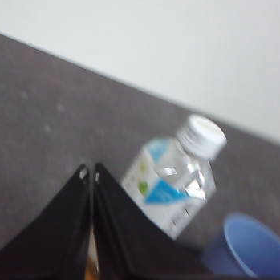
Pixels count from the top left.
For a straight-on approach to the oolong bottle at x=174, y=177, shift the end effector 6.0 cm right and 8.5 cm down.
The horizontal offset in the image from the tool tip to the blue cup at x=250, y=248 is 16.1 cm right.
In the end effector frame, the vertical misalignment between the approach axis and the blue cup at x=250, y=248 is 21.4 cm down.
